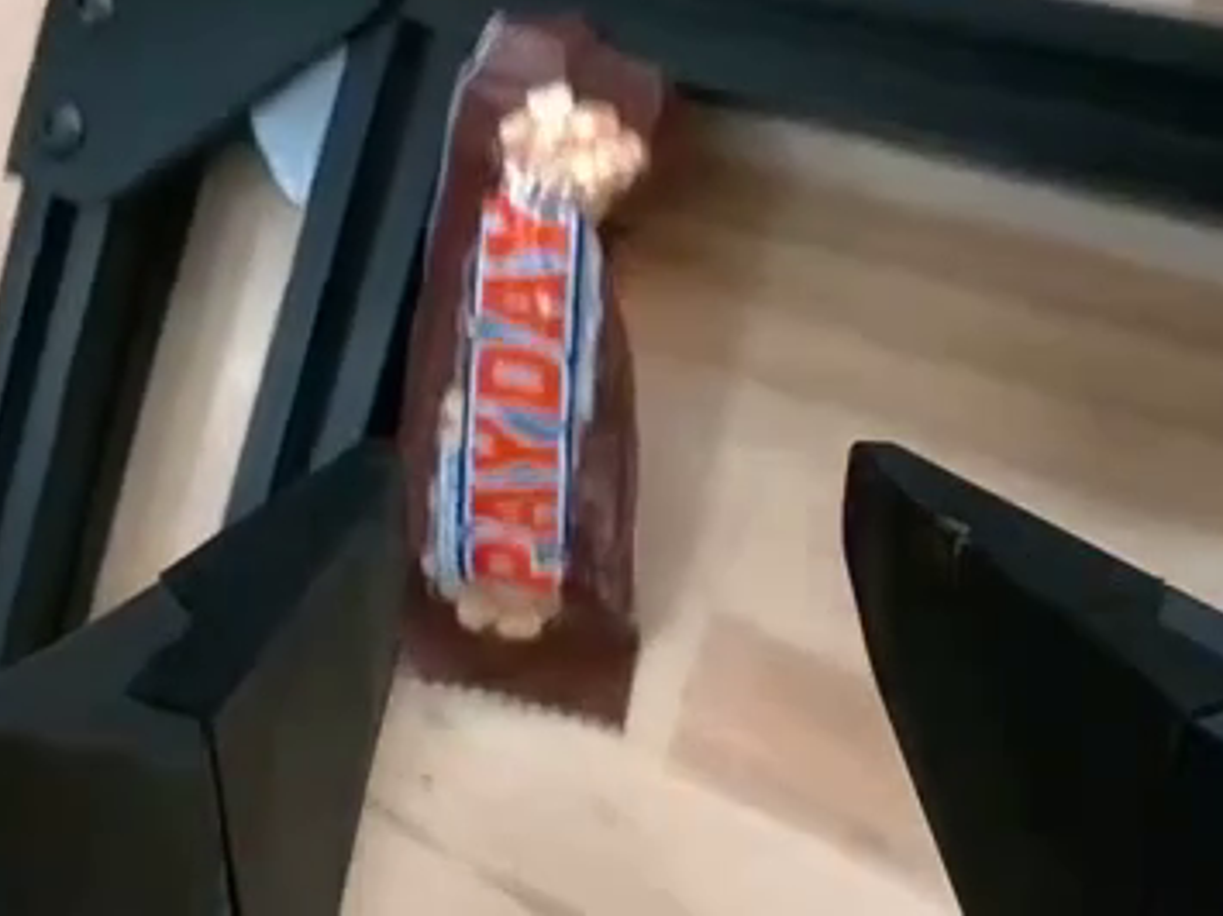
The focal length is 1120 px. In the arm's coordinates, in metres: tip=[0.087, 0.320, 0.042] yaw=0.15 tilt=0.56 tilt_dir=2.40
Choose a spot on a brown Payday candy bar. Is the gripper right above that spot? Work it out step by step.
Brown Payday candy bar: pixel (532, 380)
Going straight down, the gripper lands at: (744, 467)
Gap right in the image: about -0.020 m
Gap up in the image: about 0.012 m
Image right, in the arm's axes = (cos(yaw), sin(yaw)) = (cos(0.15), sin(0.15)) = (0.989, 0.149)
Image up, in the arm's axes = (-sin(yaw), cos(yaw)) = (-0.149, 0.989)
Move = gap right * image right + gap up * image up = -0.020 * (0.989, 0.149) + 0.012 * (-0.149, 0.989) = (-0.022, 0.009) m
New position = tip + move = (0.087, 0.320) + (-0.022, 0.009) = (0.065, 0.329) m
Length of the move = sqrt((-0.022)^2 + 0.009^2) = 0.024 m
Lined up (within 0.02 m)? 0.024 >= 0.02, so no
